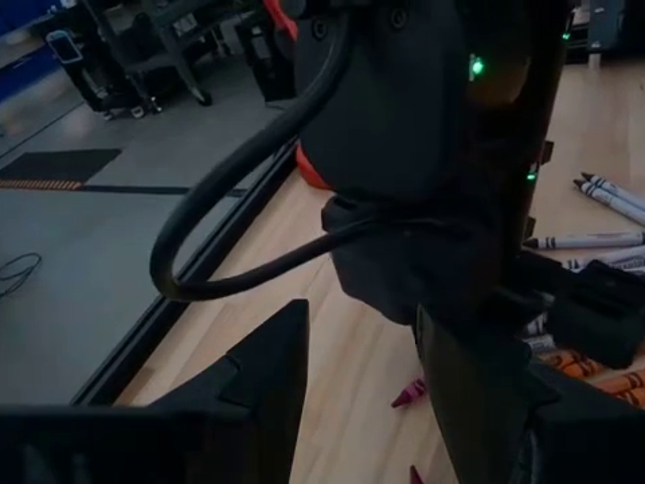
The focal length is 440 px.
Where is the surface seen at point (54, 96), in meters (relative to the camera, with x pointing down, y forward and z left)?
(-1.708, 5.140, 3.138)

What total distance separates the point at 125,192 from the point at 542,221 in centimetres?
279.6

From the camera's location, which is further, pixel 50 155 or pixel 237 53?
pixel 237 53

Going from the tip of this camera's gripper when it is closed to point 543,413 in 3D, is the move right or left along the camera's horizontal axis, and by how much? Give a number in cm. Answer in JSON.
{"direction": "right", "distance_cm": 1.7}

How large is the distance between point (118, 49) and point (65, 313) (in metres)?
2.453

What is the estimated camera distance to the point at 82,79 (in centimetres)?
379.6

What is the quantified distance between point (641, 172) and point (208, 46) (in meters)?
4.166

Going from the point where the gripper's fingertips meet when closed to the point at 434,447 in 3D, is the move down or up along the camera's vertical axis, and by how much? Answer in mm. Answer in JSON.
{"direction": "down", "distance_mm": 95}

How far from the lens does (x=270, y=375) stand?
0.065m

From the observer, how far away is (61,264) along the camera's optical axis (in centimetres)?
230.5

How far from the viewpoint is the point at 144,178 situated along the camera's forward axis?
110.71 inches

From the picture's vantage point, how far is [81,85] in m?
3.812

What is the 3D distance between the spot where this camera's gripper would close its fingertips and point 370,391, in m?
0.187

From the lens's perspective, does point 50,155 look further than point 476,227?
Yes

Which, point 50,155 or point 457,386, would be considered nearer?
point 457,386

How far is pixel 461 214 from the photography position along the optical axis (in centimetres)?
15.6

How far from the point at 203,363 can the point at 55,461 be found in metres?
0.324

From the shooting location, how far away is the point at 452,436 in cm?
8.4

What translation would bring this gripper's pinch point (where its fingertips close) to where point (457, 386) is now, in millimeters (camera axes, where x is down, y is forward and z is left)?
(7, -28, -13)

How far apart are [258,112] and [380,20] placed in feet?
10.139

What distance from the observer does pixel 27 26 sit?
4.528 m

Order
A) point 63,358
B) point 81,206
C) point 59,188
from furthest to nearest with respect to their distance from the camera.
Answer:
point 59,188 > point 81,206 > point 63,358

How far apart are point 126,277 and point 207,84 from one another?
2.512m

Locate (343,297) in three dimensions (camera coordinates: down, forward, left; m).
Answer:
(0.045, 0.348, -0.017)

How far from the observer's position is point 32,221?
9.377ft

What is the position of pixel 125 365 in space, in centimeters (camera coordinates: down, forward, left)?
(10.0, 35.4, 15.9)

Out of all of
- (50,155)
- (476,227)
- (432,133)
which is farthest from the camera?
(50,155)
